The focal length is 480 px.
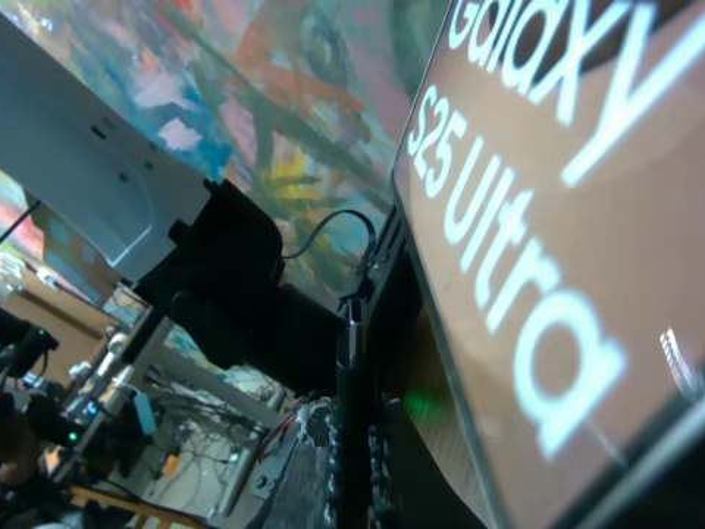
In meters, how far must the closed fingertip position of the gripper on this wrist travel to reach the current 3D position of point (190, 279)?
0.207

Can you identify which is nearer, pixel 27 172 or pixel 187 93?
pixel 27 172

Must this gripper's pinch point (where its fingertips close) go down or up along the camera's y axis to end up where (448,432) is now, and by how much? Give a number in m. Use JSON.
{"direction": "down", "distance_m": 0.054}

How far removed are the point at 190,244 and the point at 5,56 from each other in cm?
12.8

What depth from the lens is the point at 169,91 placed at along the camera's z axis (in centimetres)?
107.8

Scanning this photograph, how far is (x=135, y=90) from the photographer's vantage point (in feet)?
3.674

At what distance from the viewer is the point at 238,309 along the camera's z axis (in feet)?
0.973

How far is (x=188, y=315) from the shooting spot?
0.280 meters

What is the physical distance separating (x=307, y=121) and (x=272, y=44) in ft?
0.563

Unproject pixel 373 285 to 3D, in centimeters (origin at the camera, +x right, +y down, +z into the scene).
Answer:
(1.6, 1.6, 36.3)

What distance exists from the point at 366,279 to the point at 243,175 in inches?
37.24

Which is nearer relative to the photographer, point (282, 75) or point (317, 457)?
point (317, 457)

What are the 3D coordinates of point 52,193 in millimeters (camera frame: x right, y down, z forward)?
(-156, -37, 242)

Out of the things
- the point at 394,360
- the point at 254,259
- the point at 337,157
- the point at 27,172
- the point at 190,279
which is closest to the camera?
the point at 27,172

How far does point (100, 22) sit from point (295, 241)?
714 mm

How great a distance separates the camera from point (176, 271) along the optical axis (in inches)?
10.75

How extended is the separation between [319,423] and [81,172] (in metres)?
0.224

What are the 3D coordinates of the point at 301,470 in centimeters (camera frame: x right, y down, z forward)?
(-0.7, 3.0, 6.9)

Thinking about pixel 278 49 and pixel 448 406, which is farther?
pixel 278 49

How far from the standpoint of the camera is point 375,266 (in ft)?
1.248

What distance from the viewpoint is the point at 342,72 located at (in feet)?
2.801

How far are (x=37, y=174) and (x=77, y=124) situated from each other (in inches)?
1.29

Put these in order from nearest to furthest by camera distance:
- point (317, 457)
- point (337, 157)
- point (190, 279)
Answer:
point (317, 457) → point (190, 279) → point (337, 157)

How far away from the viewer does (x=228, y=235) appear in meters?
0.292

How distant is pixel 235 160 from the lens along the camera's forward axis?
119.9cm

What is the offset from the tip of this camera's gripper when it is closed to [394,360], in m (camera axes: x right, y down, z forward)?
(0.031, 0.033, 0.240)

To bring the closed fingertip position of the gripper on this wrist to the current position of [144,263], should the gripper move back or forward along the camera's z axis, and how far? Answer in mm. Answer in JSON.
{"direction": "forward", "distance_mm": 167}
